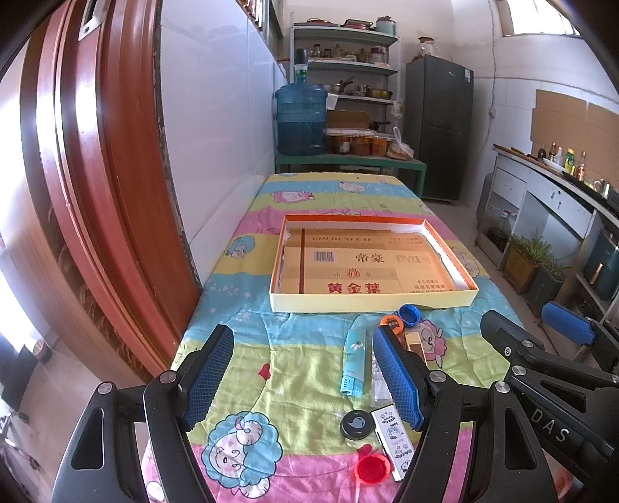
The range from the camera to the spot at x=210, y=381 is 8.1 cm.
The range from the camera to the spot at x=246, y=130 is 55.3 cm.
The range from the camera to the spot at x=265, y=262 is 39.2 cm.
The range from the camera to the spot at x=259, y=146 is 73.0 cm.
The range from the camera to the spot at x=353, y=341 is 25.8 cm.
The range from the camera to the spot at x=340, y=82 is 181.8 cm.
